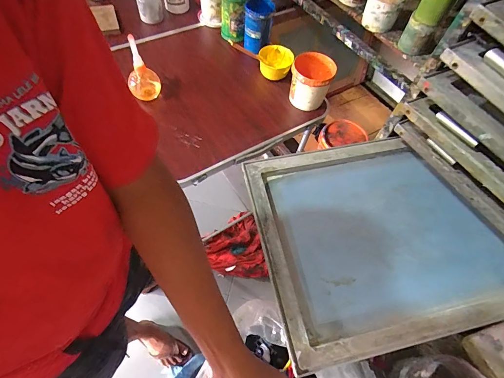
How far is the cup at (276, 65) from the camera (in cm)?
99.5
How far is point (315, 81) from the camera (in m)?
0.857
